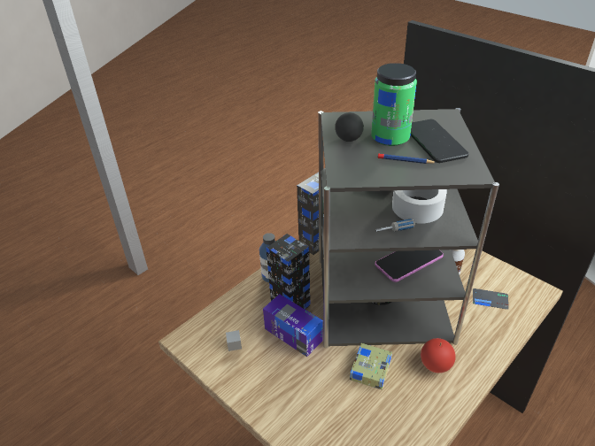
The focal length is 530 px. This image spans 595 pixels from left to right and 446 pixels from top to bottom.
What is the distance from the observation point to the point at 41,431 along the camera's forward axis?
1.926 m

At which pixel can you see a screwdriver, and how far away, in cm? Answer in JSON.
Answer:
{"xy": [399, 226], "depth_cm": 106.0}

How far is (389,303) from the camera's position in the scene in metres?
1.312

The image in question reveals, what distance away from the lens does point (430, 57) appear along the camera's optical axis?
147.1cm

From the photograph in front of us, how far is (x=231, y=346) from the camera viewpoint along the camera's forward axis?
4.000 ft

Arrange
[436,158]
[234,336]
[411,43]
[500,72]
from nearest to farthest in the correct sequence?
[436,158], [234,336], [500,72], [411,43]

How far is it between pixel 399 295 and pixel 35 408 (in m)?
1.569

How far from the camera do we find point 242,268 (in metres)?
2.538

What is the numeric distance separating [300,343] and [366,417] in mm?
213

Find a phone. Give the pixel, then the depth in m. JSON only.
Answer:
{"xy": [406, 263], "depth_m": 1.199}

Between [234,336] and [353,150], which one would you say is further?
[234,336]

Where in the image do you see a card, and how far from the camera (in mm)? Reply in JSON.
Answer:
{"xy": [490, 298], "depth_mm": 1325}

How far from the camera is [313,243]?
4.732 feet

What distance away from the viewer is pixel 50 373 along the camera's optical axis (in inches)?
83.23

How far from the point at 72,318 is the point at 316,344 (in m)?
1.518

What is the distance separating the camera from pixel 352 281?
1.171 m

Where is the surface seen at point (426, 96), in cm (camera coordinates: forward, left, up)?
(154.4, -37.7, 36.8)

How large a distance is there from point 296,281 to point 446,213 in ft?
1.218

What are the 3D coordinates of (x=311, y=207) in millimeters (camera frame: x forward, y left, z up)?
(1366, -36, 40)

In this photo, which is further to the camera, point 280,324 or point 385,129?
point 280,324
